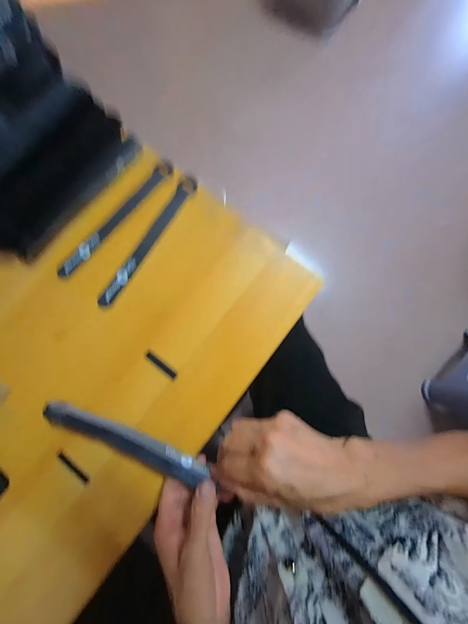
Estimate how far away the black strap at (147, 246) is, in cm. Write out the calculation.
Edge pixels: (193, 178), (99, 306)
Real span ≈ 20.5 cm
Span in the image = sqrt((193 - 99)^2 + (306 - 178)^2) = 159 px
Focal length ≈ 240 px
Depth = focal length * real span / span in the image = 240 * 20.5 / 159 = 30.9 cm
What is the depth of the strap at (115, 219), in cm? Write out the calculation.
Edge pixels: (170, 163), (59, 277)
Real span ≈ 20.8 cm
Span in the image = sqrt((170 - 59)^2 + (277 - 163)^2) = 159 px
Depth = focal length * real span / span in the image = 240 * 20.8 / 159 = 31.4 cm
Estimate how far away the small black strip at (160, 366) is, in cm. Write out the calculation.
Edge pixels: (146, 353), (176, 377)
Real span ≈ 4.7 cm
Span in the image = sqrt((176 - 146)^2 + (377 - 353)^2) = 38 px
Depth = focal length * real span / span in the image = 240 * 4.7 / 38 = 29.7 cm
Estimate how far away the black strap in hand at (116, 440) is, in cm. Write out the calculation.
Edge pixels: (47, 404), (207, 480)
Real span ≈ 18.3 cm
Span in the image = sqrt((207 - 47)^2 + (480 - 404)^2) = 177 px
Depth = focal length * real span / span in the image = 240 * 18.3 / 177 = 24.8 cm
